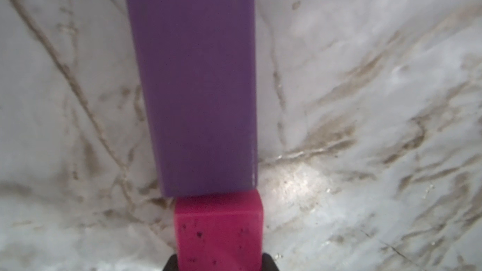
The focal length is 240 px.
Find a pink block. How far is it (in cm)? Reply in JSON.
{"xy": [217, 221], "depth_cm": 7.5}
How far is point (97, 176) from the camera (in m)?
0.083
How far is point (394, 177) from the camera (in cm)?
9.0
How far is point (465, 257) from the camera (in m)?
0.106
